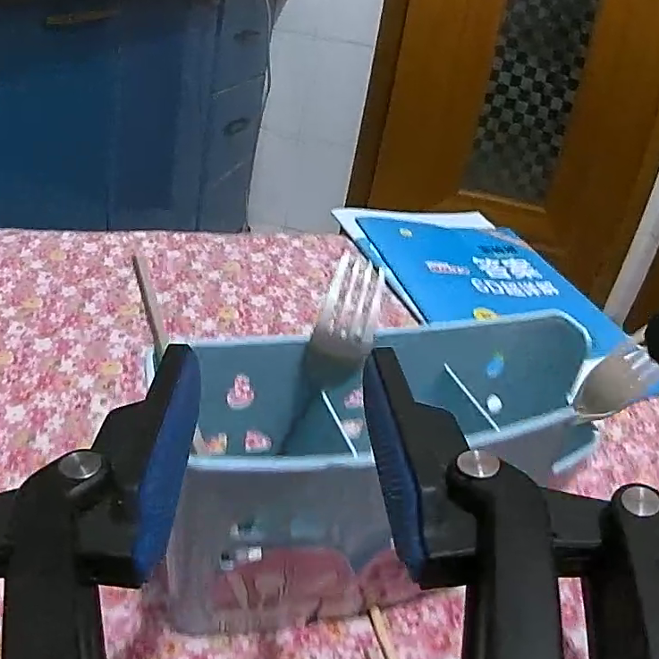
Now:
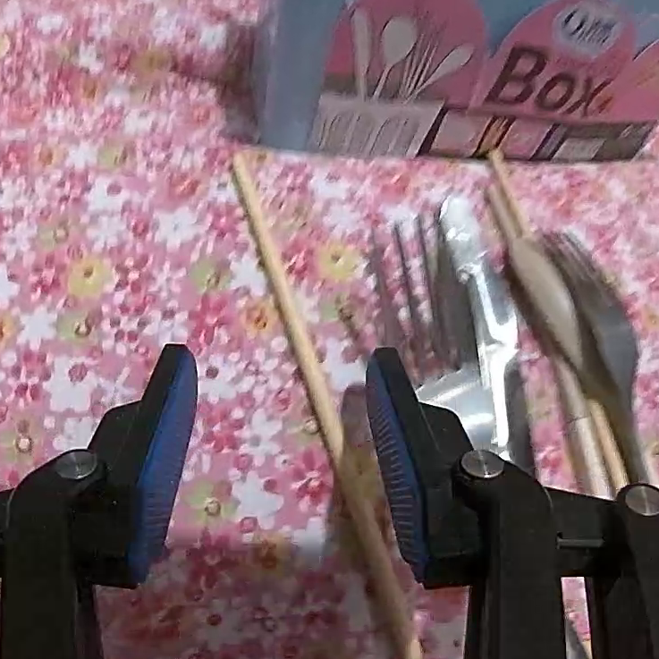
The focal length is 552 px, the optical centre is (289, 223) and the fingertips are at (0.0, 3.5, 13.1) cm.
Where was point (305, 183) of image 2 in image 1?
out of view
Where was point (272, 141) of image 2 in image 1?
[180, 624]
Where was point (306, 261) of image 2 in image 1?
out of view
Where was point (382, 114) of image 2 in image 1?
[267, 614]
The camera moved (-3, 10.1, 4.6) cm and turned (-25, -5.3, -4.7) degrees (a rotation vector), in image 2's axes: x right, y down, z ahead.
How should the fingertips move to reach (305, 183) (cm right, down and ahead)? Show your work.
Match in image 1: out of view, so can't triangulate
Estimated depth ≈ 17.5 cm
Right of the camera = (x − centre x) × depth / focal length = (305 − 289) × 17.5 / 552 = 0.5 cm
Down from the camera = (y − centre y) × depth / focal length = (183 − 223) × 17.5 / 552 = -1.3 cm
From the fingertips = (right, down, depth) − fingertips = (0.5, -1.3, 17.5) − (0.0, 3.5, 13.1) = (0.5, -4.8, 4.4) cm
Is that point where the fingertips would close? no
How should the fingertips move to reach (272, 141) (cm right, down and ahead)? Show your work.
Match in image 1: (180, 624)
Lens distortion: too large to triangulate
Estimated depth ≈ 19.6 cm
Right of the camera = (x − centre x) × depth / focal length = (272 − 289) × 19.6 / 552 = -0.6 cm
Down from the camera = (y − centre y) × depth / focal length = (141 − 223) × 19.6 / 552 = -2.9 cm
From the fingertips = (right, down, depth) − fingertips = (-0.6, -2.9, 19.6) − (0.0, 3.5, 13.1) = (-0.6, -6.4, 6.5) cm
Is that point where the fingertips would close? no
